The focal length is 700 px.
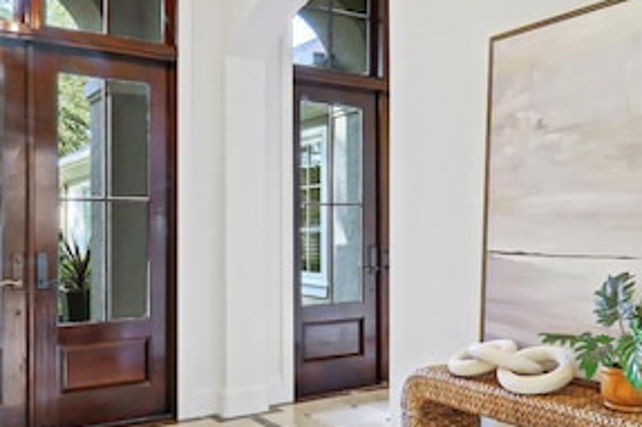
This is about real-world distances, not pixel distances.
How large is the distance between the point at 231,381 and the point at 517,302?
105 inches

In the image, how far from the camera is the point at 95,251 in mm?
4483

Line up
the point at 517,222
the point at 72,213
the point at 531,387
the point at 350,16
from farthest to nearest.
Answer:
the point at 350,16 → the point at 72,213 → the point at 517,222 → the point at 531,387

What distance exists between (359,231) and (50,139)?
7.96 feet

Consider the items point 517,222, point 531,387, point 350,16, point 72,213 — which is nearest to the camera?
point 531,387

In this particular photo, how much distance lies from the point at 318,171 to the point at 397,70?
2.17 metres

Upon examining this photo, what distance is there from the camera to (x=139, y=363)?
183 inches

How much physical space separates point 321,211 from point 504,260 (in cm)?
286

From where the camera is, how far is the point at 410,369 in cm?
324

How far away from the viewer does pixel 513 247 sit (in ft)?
8.82

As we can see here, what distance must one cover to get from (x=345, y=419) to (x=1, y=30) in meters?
3.29

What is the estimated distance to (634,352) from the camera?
202cm

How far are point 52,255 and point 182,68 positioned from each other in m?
1.52

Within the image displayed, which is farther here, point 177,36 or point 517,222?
point 177,36

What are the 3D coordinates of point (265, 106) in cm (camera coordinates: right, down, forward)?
(-40, -76, 501)

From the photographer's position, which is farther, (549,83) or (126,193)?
(126,193)

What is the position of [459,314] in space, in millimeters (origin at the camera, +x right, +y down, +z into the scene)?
(590, 433, 2998)

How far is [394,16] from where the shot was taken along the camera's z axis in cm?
338

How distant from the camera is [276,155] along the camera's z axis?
200 inches

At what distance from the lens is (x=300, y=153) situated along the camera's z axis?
5393mm

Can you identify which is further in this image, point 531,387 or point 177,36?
point 177,36

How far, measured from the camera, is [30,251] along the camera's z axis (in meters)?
4.21

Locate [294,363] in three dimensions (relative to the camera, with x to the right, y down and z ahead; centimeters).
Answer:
(-20, 113, 521)
